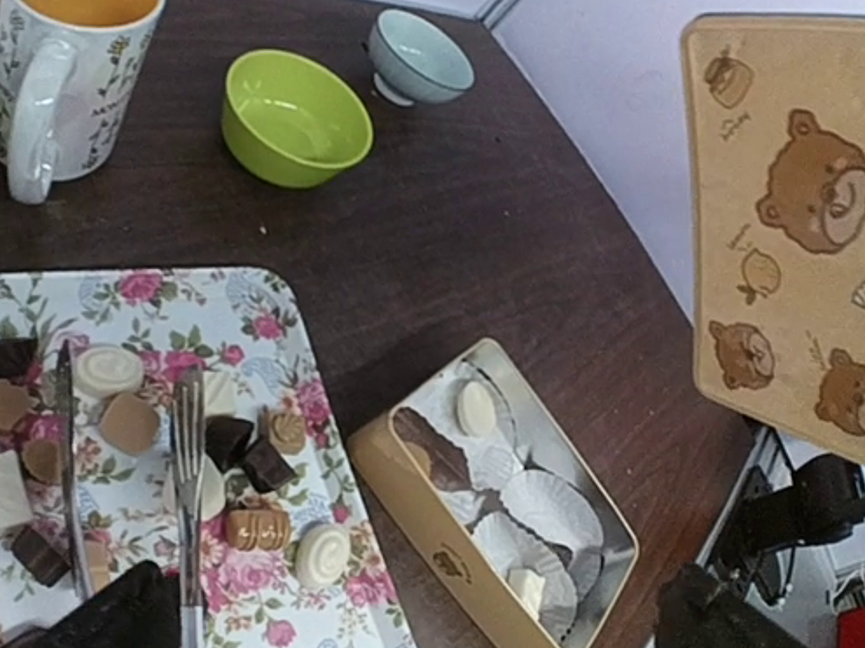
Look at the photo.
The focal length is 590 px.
Looking at the mug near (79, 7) and the green bowl near (297, 126), the one lying closer to the gripper's fingertips is the mug.
The sideways direction that takes the gripper toward the floral tray near (282, 640) is left.
the green bowl near (297, 126) is the destination; in depth from the camera, the floral tray near (282, 640) goes farther
The vertical direction in the picture that takes the floral tray near (282, 640) to the mug is up.
